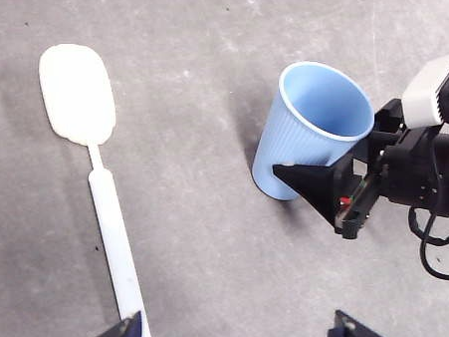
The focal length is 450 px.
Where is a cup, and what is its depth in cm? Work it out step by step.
Location: (322, 113)
Edge pixels: (251, 167), (350, 79)
Size in pixels = √((350 - 251)² + (167 - 79)²) = 132 px
Actual size ≈ 11.8 cm
Distance = focal length · actual size / size in pixels = 450 · 11.8 / 132 = 40.2 cm
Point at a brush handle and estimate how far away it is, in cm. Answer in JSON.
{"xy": [101, 179], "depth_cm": 37.1}
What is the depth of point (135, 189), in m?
0.406
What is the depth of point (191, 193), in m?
0.423
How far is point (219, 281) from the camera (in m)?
0.392
